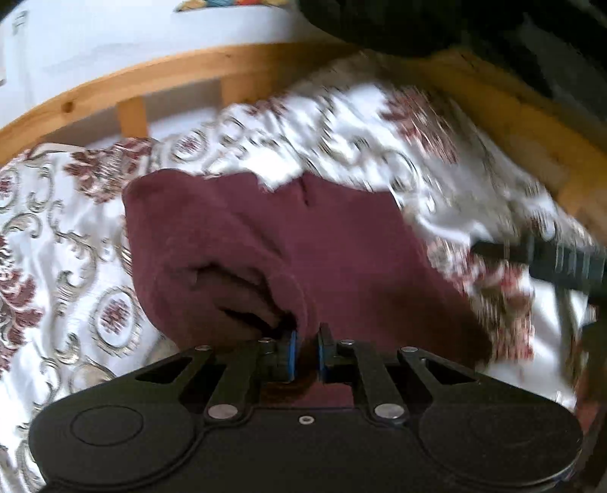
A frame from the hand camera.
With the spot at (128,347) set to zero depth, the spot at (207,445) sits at -6.9 inches.
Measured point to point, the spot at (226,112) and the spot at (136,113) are 6.3 inches apart.
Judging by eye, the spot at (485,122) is 15.6 inches from the camera.
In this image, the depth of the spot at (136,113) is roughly 14.3 inches.
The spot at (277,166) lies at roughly 13.8 inches from the camera.
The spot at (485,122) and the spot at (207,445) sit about 22.5 inches from each other.
